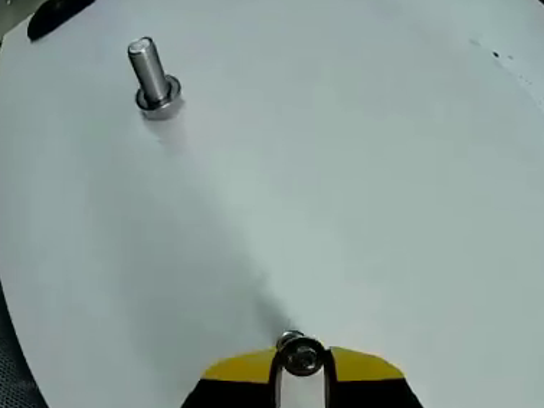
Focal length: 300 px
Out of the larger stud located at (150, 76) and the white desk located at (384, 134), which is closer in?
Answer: The larger stud.
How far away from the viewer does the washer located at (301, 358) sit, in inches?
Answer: About 4.6 in.
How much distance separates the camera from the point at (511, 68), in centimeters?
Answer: About 28.0 cm.
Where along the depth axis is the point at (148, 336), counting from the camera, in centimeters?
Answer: About 16.4 cm.
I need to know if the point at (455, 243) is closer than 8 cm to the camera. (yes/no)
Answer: No.
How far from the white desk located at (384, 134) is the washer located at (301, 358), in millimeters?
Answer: About 177 mm.
